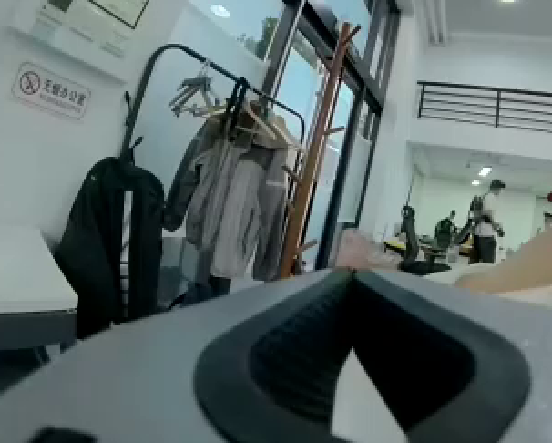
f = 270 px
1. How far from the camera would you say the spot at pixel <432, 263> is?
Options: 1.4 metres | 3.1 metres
3.1 metres
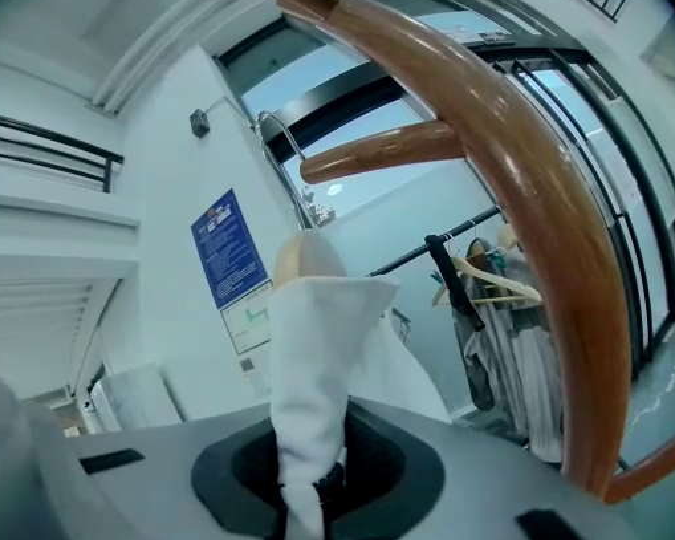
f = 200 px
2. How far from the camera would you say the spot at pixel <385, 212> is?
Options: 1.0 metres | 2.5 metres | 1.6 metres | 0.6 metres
1.0 metres
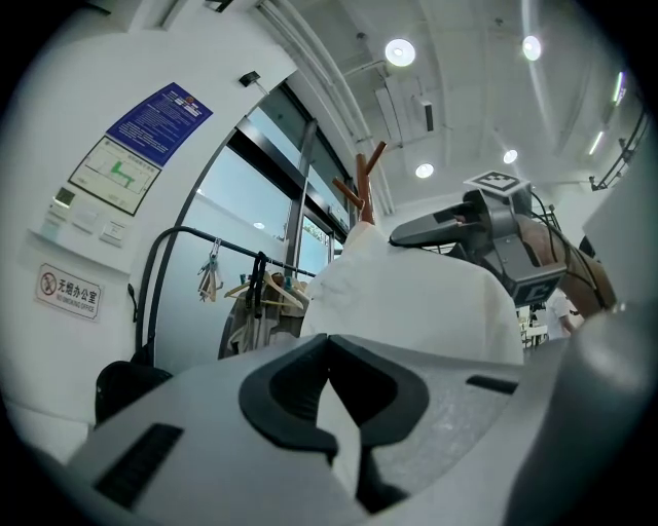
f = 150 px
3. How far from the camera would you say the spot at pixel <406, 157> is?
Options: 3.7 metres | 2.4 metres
3.7 metres
